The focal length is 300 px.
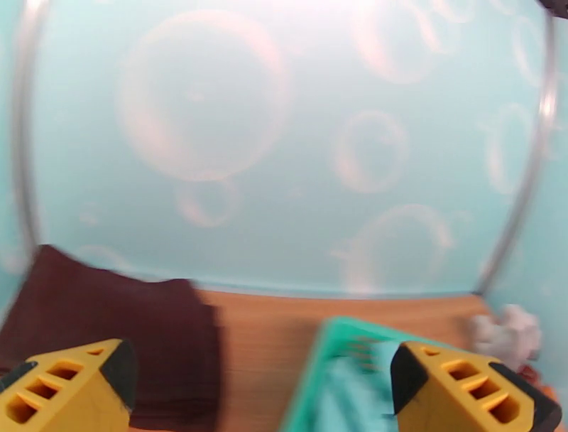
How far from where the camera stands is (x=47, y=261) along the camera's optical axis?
38.1 centimetres

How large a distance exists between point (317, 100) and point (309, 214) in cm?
20.9

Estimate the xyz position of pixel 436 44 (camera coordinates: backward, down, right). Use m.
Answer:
(-0.429, -0.338, 0.333)

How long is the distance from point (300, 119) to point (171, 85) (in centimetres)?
22.0

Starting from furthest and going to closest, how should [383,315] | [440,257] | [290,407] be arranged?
[440,257] > [383,315] > [290,407]

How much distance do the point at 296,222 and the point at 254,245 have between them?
0.090 metres

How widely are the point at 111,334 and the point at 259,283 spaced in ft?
1.107

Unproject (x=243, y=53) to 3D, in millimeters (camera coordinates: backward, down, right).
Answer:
(-419, -259, -35)

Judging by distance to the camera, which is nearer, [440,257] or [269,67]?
[269,67]

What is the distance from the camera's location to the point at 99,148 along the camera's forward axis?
0.451 meters

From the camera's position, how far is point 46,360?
61mm

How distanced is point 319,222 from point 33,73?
627 millimetres

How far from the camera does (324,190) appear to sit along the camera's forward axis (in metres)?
0.535

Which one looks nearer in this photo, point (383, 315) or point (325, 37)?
point (325, 37)

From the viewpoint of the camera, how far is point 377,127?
49.5cm

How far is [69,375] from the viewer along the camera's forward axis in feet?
0.212

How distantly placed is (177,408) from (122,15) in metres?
0.570

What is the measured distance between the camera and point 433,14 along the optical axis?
1.313ft

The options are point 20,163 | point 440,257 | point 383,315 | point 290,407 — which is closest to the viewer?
point 290,407

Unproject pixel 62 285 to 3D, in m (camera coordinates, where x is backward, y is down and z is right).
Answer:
(-0.368, 0.103, -0.311)

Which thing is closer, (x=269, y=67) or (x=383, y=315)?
(x=269, y=67)

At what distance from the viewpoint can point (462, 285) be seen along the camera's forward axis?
0.714 meters

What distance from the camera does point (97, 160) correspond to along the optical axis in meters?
0.459
